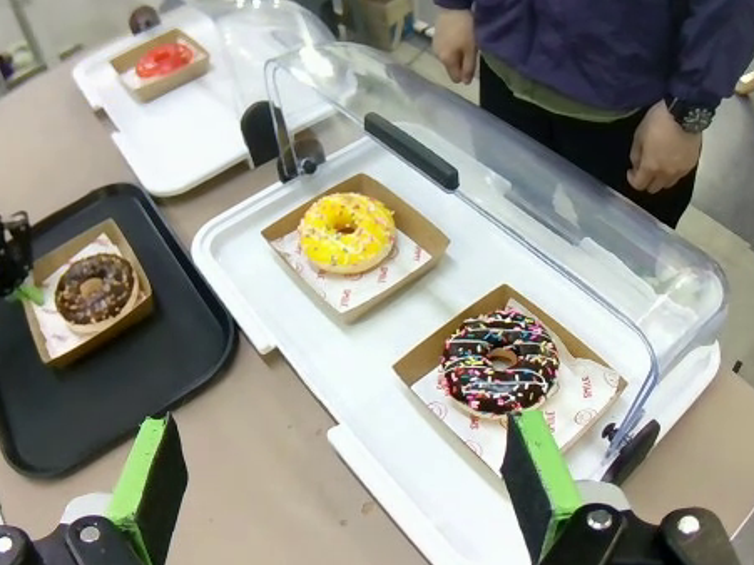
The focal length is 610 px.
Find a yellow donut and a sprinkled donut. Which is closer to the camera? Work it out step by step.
Yellow donut: pixel (345, 231), depth ~ 58.8 cm
Sprinkled donut: pixel (502, 358), depth ~ 45.8 cm
Depths: 45.8 < 58.8
Answer: sprinkled donut
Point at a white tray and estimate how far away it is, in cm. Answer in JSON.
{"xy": [442, 495], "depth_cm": 42.1}
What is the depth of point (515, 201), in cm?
37.5
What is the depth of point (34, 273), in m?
0.597
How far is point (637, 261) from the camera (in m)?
0.351
